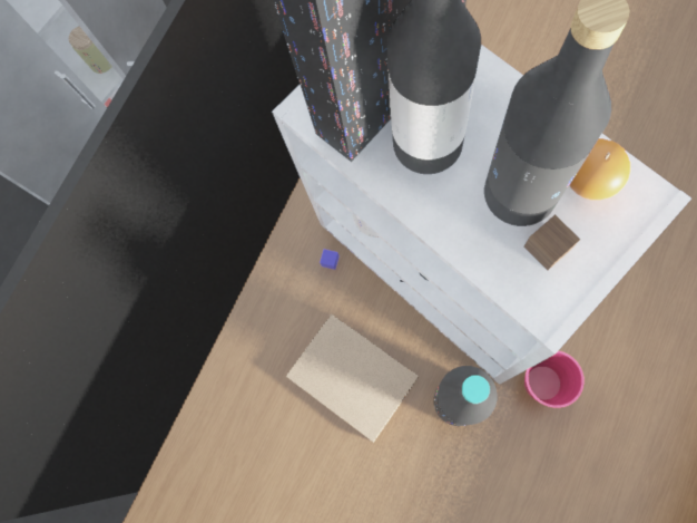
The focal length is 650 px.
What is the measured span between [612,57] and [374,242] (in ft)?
1.91

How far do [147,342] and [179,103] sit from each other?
51.3cm

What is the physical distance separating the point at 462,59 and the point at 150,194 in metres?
0.73

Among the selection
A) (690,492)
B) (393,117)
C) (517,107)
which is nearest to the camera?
(517,107)

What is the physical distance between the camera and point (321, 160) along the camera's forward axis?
2.789 ft

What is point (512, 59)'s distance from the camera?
1168 mm

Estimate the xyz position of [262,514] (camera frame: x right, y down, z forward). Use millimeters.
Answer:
(-135, 395, 1008)

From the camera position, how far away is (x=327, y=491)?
100.8 centimetres

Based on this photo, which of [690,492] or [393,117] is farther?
[690,492]

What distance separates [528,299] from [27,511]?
982 millimetres

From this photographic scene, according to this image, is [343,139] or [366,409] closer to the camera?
[343,139]

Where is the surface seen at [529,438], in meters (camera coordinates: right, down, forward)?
(0.280, 0.274, 1.000)

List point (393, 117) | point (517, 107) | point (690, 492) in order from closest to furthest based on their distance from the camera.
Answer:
1. point (517, 107)
2. point (393, 117)
3. point (690, 492)

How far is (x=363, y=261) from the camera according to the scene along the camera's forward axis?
1087 millimetres

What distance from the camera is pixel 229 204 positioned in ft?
4.66

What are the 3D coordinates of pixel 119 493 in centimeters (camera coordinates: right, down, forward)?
(-53.3, 54.0, 150.5)

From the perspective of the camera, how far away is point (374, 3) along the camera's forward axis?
0.51 meters

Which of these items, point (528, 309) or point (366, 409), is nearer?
point (528, 309)

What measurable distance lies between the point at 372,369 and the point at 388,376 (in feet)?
0.09

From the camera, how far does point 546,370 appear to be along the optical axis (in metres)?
1.02

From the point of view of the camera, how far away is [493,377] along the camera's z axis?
1.02 m

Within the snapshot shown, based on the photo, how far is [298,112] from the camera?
2.373ft

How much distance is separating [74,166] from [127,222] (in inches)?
6.74
